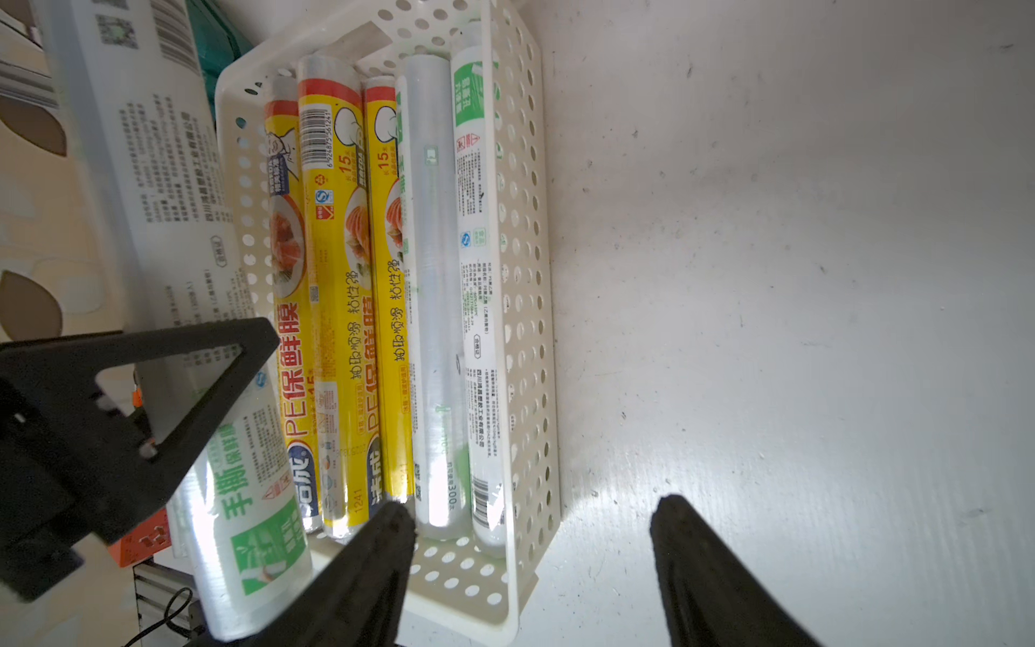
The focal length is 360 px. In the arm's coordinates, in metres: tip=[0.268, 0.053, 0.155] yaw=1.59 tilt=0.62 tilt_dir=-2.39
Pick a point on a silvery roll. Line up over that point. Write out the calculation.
Silvery roll: pixel (246, 492)
Spot straight below the gripper: (625, 401)
Gap right in the picture ~ -0.150 m
Gap up in the picture ~ -0.028 m
Picture right, in the arm's axes = (cos(yaw), sin(yaw)) = (cos(1.59), sin(1.59)) = (-0.019, 1.000)
Picture up, in the arm's axes = (-sin(yaw), cos(yaw)) = (-1.000, -0.019)
Move = gap right * picture right + gap up * picture up = -0.150 * (-0.019, 1.000) + (-0.028) * (-1.000, -0.019) = (0.031, -0.149) m
New position = tip + move = (0.268, 0.053) + (0.031, -0.149) = (0.299, -0.096) m
Length of the move = sqrt(0.031**2 + (-0.149)**2) = 0.152 m
Already lined up (within 0.02 m)? 0.152 >= 0.02, so no
